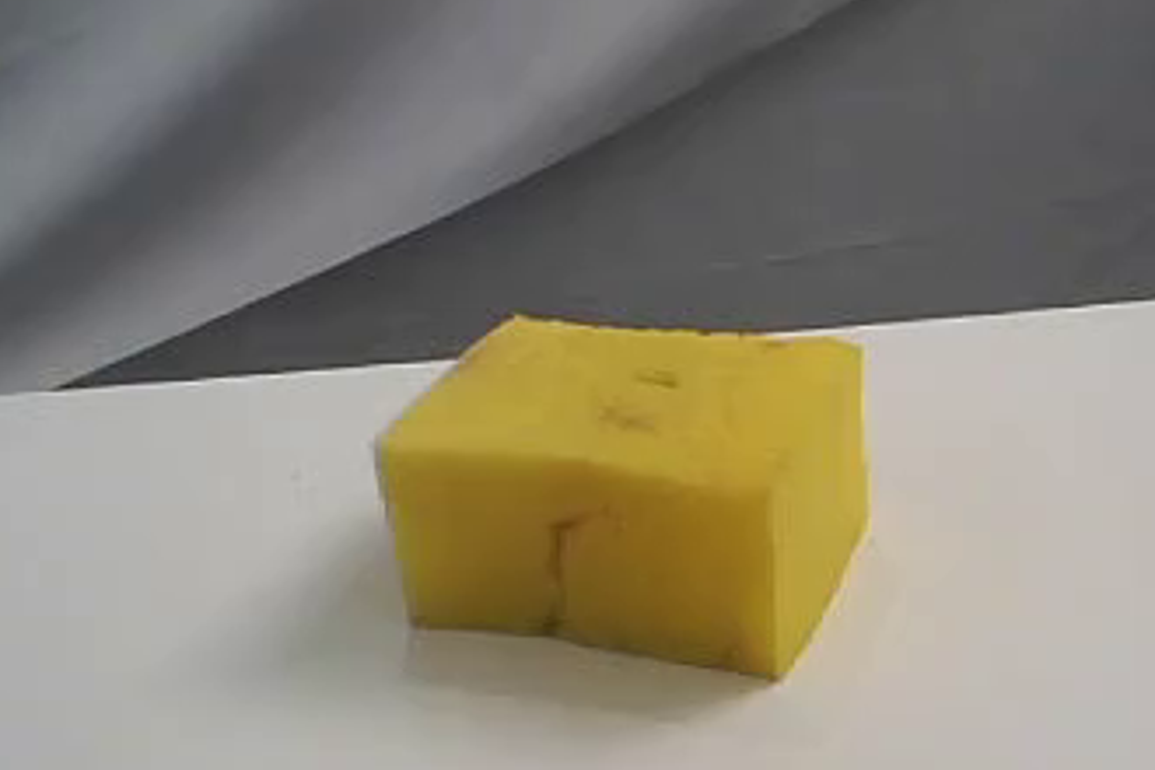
Q1. Give me the width of the sponge, please. [centimetres]
A1. 14.6 cm

Q2. In this picture, how far from the camera is the sponge (centimetres)?
A2. 46.8 cm

